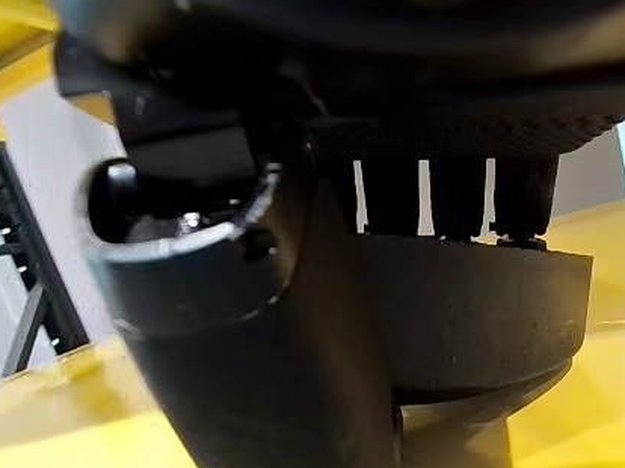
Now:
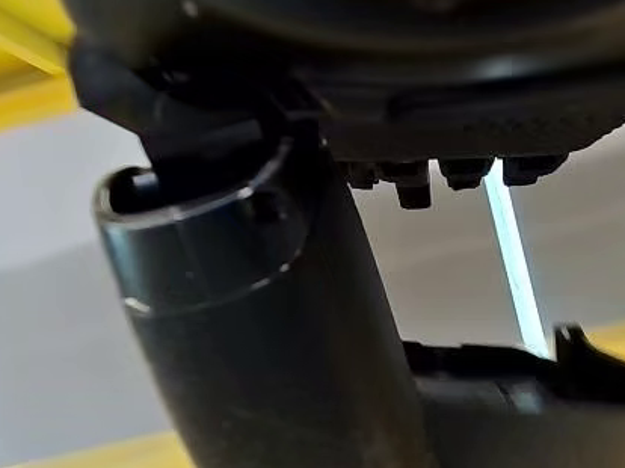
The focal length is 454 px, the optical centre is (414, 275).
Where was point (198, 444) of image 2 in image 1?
on the gripper
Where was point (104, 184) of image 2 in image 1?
on the gripper
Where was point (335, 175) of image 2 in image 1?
on the gripper
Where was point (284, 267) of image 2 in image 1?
on the gripper
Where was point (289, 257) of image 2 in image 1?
on the gripper
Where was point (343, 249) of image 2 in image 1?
on the gripper
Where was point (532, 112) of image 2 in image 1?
on the gripper
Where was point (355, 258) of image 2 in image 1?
on the gripper
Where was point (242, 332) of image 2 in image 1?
on the gripper
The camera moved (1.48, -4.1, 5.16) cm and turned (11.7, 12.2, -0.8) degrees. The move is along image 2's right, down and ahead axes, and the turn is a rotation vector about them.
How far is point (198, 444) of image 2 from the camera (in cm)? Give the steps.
Match in image 1: it moves with the camera, so can't triangulate
Depth by eye ≈ 5.5 cm
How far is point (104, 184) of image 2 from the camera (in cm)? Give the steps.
Match in image 1: it moves with the camera, so can't triangulate
Depth by eye ≈ 5.1 cm
